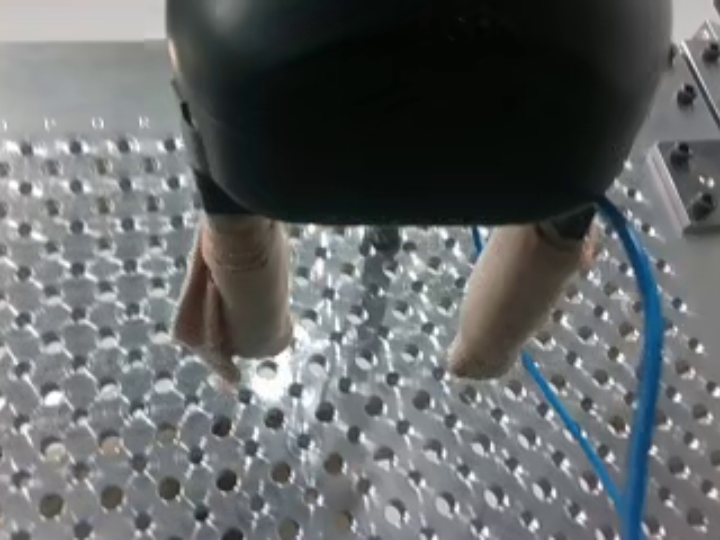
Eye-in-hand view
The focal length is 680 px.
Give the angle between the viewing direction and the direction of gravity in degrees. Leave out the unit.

29

